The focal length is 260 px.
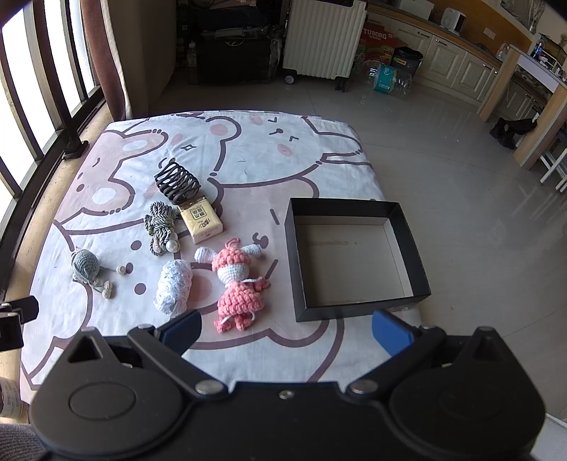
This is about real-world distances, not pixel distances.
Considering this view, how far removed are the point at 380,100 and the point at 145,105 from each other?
1.148 m

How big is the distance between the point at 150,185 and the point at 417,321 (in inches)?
22.44

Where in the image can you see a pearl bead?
(172, 246)

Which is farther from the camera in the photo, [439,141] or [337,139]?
[439,141]

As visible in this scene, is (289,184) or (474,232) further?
(474,232)

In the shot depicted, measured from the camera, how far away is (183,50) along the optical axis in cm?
98.1

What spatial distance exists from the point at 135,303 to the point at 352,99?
1.293m

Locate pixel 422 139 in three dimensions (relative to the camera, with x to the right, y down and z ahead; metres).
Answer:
(0.636, -0.510, 1.068)

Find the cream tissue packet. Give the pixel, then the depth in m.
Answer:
[201, 221], 0.414 m

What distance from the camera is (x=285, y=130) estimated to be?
62.3cm

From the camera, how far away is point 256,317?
1.223 feet

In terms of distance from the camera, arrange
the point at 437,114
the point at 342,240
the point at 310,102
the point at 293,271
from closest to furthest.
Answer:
1. the point at 293,271
2. the point at 342,240
3. the point at 310,102
4. the point at 437,114

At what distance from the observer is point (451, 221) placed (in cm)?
79.8

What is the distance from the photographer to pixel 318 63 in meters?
1.080

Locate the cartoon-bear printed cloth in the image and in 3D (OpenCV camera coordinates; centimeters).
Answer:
(248, 163), at (-8.6, -17.6, 53.9)

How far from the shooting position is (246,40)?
0.925 m

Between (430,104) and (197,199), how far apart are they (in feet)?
5.424

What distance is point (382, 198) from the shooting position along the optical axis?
0.549 meters

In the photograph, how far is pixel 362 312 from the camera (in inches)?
14.71

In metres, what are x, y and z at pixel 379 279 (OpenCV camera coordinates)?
(0.155, 0.056, 0.433)

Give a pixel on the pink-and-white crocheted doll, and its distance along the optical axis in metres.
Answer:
[238, 283], 0.360 metres
